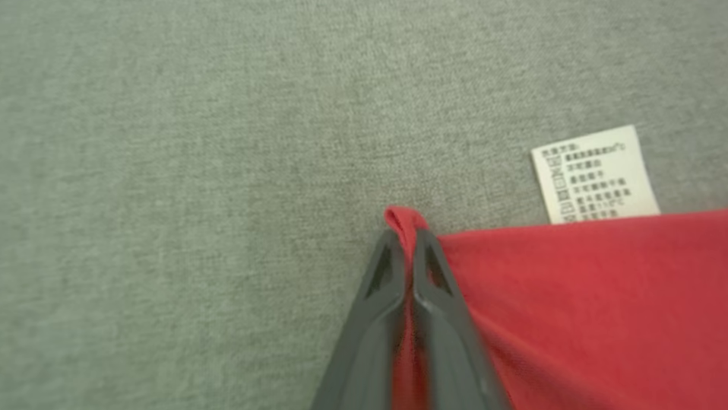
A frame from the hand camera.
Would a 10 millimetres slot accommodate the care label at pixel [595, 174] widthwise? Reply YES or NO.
NO
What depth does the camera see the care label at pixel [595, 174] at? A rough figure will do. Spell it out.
Ninety-eight millimetres
